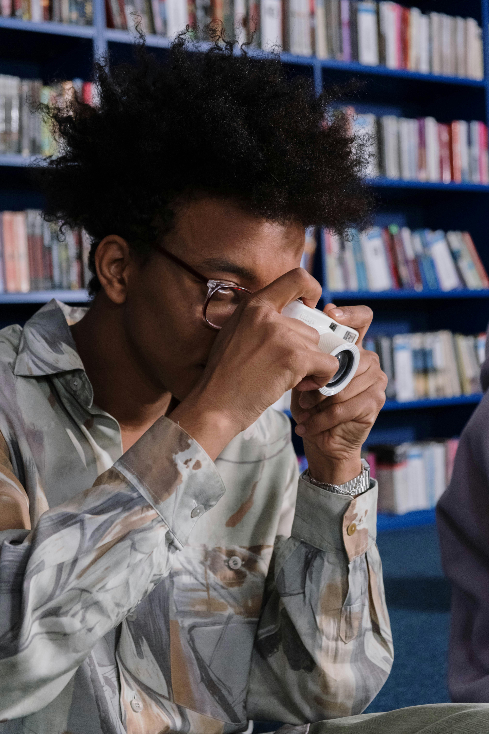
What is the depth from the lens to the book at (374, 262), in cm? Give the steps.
Opposite edges: (370, 228), (381, 290)
Physical size across the view ≈ 28.6 cm
Apparent size = √((381 - 370)² + (290 - 228)²) = 63 px
Focal length ≈ 730 px
Distance from the camera = focal length × physical size / apparent size = 730 × 28.6 / 63 = 331.4 cm
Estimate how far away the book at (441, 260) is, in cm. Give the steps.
Opposite edges: (435, 230), (451, 289)
Physical size across the view ≈ 29.3 cm
Apparent size = √((451 - 435)² + (289 - 230)²) = 61 px
Distance from the camera = focal length × physical size / apparent size = 730 × 29.3 / 61 = 350.6 cm
